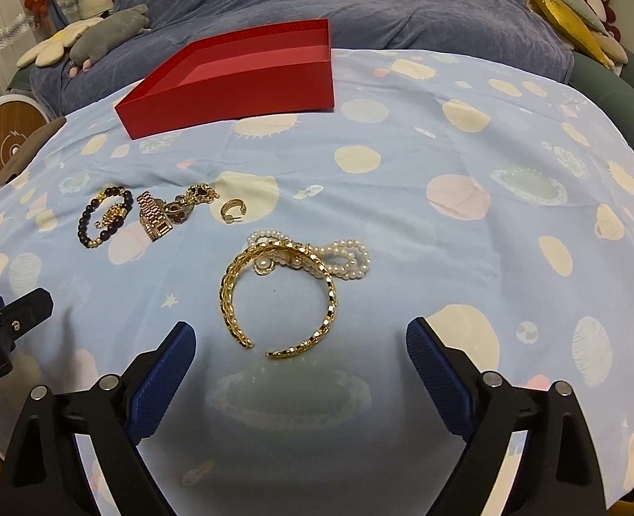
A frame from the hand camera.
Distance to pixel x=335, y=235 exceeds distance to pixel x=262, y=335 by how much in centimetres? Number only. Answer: 2.9
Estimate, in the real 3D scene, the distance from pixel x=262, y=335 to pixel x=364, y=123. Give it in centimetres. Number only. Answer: 19.5
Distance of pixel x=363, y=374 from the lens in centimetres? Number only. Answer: 12.2
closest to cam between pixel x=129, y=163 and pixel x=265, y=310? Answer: pixel x=265, y=310
